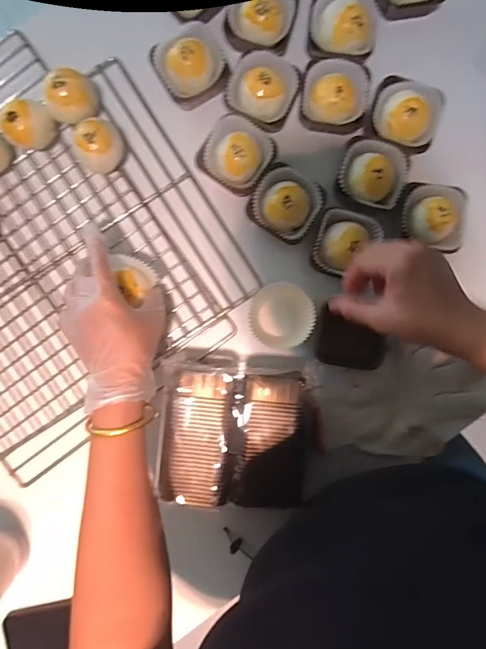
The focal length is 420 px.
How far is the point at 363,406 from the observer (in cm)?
48.9

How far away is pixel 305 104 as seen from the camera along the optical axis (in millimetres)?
456

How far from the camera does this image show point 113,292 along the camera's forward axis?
39.8 cm

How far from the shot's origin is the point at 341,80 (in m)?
0.441

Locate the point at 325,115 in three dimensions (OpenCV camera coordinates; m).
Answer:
(0.091, -0.230, 0.457)

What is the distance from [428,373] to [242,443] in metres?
0.231

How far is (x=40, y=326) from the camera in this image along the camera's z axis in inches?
19.09

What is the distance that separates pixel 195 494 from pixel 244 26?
495 mm

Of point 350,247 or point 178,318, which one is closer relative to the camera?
point 350,247

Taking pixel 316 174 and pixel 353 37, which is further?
pixel 316 174

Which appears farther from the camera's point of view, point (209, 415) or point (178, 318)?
point (178, 318)

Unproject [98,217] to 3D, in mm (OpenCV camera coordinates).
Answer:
(-168, -124, 482)

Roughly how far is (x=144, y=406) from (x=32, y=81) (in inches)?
15.87

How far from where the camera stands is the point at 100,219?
48.2cm

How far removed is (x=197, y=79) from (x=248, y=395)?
346mm

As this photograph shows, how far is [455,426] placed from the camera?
503 millimetres

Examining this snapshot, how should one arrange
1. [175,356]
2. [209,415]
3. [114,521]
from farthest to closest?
[175,356] > [209,415] > [114,521]

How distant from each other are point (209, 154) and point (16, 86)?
0.817ft

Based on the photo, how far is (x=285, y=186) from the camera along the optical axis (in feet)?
1.466

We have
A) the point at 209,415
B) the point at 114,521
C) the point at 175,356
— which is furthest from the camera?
the point at 175,356

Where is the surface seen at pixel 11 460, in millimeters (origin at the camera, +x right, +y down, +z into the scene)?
(-271, 158, 486)

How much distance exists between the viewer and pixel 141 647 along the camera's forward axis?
302 millimetres

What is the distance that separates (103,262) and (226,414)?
0.195m
